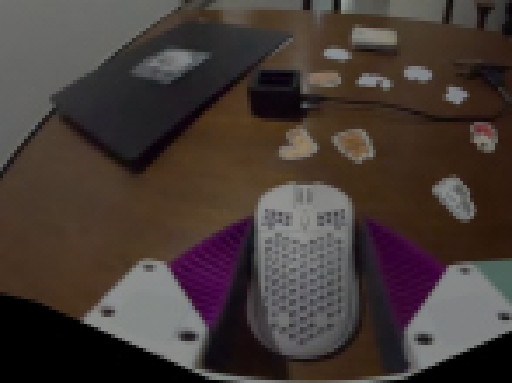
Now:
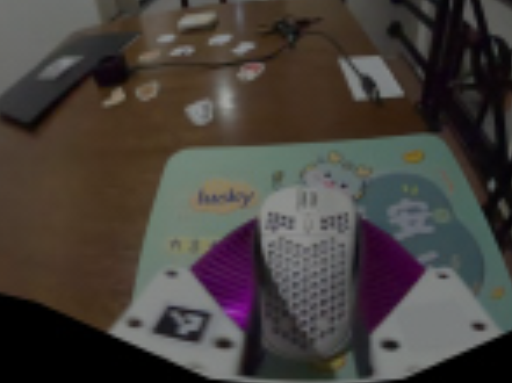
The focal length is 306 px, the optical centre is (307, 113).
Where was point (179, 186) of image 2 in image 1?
hidden
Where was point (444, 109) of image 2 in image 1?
out of view
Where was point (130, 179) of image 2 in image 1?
hidden
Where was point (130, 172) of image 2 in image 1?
hidden
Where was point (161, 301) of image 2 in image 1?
on the gripper
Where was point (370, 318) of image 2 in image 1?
on the gripper
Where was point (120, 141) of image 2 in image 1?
hidden
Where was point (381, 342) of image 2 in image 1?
on the gripper
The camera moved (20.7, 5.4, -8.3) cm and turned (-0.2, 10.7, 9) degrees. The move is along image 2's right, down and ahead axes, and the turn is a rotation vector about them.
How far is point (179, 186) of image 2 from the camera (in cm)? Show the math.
Match in image 1: hidden, so can't triangulate
Depth by eye ≈ 23.9 cm
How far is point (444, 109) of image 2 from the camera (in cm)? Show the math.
Match in image 1: out of view, so can't triangulate
Depth by eye ≈ 118.4 cm
